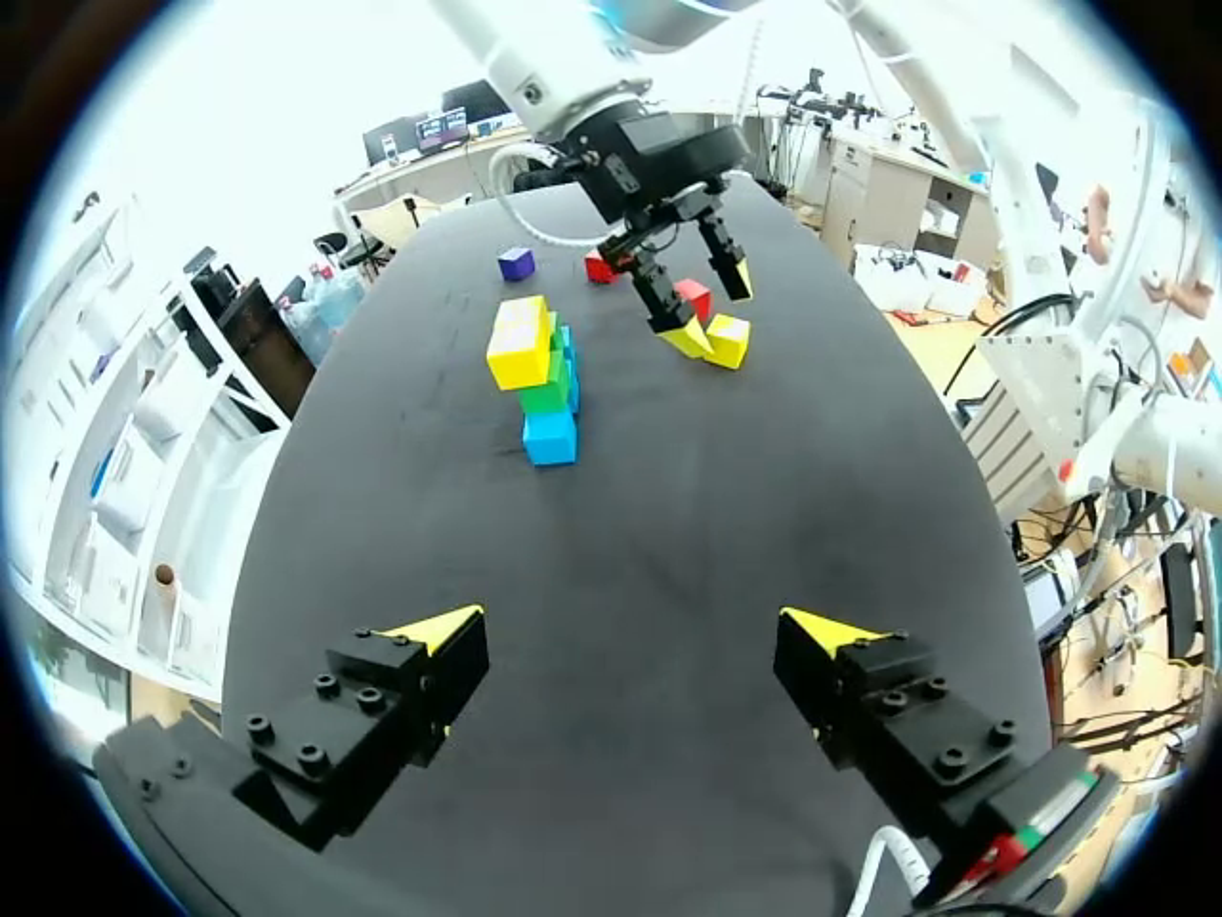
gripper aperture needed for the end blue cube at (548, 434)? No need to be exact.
My estimate is 35 mm.
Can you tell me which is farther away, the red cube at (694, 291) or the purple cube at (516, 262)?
The purple cube.
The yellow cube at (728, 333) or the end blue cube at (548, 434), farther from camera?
The yellow cube is the farther one.
